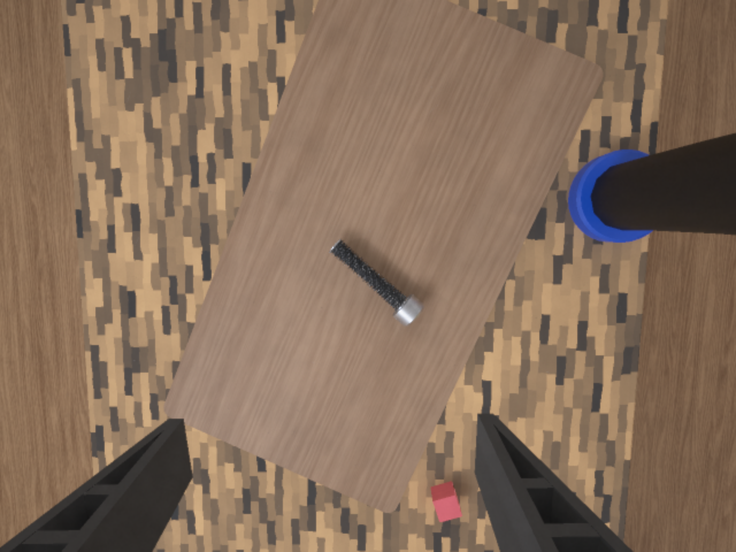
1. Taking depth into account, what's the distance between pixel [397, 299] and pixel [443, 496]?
8.7 in
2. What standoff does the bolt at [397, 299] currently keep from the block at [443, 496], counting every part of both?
7.5 in
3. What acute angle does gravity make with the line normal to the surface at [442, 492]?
89°
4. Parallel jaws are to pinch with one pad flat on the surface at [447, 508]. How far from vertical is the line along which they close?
0°
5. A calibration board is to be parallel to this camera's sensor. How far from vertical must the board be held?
83°
